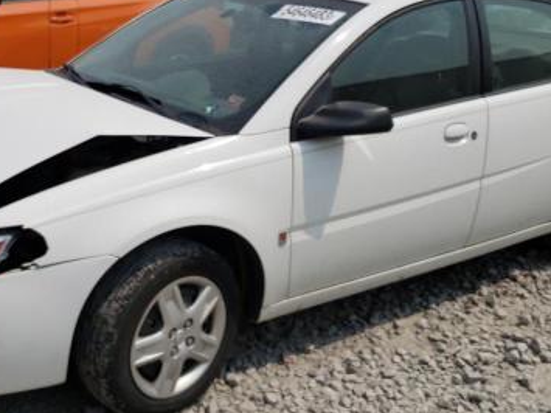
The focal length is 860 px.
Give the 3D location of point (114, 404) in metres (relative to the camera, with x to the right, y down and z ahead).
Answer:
(-0.58, 0.70, 3.04)

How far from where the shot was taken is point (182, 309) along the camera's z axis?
314 centimetres

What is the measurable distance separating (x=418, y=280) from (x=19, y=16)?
3666 millimetres

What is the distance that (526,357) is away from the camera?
3.96 metres

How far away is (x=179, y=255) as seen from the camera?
9.98ft

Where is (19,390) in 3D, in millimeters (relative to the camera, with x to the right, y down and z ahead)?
(-875, 629, 2899)

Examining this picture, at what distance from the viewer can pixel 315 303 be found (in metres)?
3.64

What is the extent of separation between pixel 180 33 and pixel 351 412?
185cm

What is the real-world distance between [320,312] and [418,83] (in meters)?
1.19

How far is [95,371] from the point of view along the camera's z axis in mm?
2962

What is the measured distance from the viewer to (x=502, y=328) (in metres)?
4.21

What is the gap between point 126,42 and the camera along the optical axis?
4.10m

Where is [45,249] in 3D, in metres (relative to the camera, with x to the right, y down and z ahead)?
(-0.75, 0.14, 2.76)

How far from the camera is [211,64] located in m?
3.66

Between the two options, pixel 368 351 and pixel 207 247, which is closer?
pixel 207 247

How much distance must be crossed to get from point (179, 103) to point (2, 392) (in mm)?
1322

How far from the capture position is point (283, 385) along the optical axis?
3566mm

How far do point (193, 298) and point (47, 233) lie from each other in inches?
26.7

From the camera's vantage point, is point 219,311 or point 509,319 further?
point 509,319

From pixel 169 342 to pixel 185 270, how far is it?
0.28m
